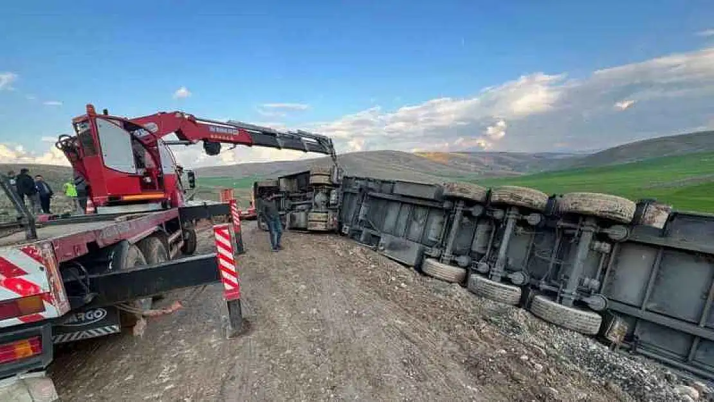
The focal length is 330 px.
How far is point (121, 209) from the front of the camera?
5176mm

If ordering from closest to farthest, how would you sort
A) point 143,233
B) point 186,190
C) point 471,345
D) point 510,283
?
point 471,345 < point 143,233 < point 510,283 < point 186,190

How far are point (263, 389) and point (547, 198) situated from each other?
4428 mm

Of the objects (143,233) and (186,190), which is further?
(186,190)

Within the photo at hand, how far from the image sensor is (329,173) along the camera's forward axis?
9281 mm

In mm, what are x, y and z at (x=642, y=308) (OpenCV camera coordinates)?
(3538, 1329, 4086)

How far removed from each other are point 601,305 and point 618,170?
4114cm

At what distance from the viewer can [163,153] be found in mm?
6031

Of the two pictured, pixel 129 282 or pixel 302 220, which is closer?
pixel 129 282

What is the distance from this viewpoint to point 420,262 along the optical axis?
6.24m

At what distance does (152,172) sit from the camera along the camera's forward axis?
588 centimetres

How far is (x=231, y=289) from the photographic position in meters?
3.64

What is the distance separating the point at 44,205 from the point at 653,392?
13687 millimetres

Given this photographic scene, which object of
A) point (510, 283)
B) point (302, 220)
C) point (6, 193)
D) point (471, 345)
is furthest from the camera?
point (302, 220)

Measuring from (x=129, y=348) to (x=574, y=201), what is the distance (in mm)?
5627

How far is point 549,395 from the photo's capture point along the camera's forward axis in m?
2.79

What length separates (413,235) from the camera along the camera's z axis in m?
6.76

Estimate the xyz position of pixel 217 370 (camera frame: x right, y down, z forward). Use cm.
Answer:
(-133, 160, 313)

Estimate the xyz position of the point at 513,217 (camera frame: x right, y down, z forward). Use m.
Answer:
(2.40, 0.25, 5.07)

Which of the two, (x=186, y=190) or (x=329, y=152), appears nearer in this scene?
(x=186, y=190)

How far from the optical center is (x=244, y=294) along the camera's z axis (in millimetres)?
4992

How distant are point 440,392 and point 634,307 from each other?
3.13m

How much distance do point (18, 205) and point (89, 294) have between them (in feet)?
2.92
